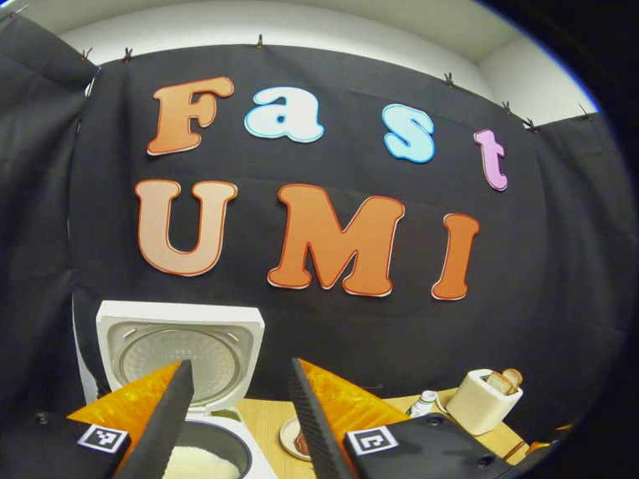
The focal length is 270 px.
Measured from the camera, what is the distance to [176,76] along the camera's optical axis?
2.265ft

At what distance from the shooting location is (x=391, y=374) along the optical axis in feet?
2.410

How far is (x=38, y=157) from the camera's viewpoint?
1.436 feet

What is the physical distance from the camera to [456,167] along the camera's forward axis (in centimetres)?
76.7

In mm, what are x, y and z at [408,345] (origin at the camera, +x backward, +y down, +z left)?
(-741, 354, -299)

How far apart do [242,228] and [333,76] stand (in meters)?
0.666

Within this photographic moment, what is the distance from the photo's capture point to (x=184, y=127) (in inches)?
27.76

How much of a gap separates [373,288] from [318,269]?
0.562 ft

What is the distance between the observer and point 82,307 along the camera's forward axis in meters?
0.677

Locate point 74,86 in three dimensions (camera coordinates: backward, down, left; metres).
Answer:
(-0.535, -0.745, 0.863)

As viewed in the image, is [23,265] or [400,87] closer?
[23,265]

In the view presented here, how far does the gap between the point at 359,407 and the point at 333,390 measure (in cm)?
2.2

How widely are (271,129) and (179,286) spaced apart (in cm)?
61.8

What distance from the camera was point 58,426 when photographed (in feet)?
0.121

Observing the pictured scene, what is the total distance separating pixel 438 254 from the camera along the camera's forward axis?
754mm

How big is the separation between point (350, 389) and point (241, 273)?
645 millimetres

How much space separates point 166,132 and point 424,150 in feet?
2.714

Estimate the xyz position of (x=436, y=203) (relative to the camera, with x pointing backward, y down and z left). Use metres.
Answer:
(-0.756, -0.124, -0.363)

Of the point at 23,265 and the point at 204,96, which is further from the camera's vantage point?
the point at 204,96

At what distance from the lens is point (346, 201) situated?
0.738 meters
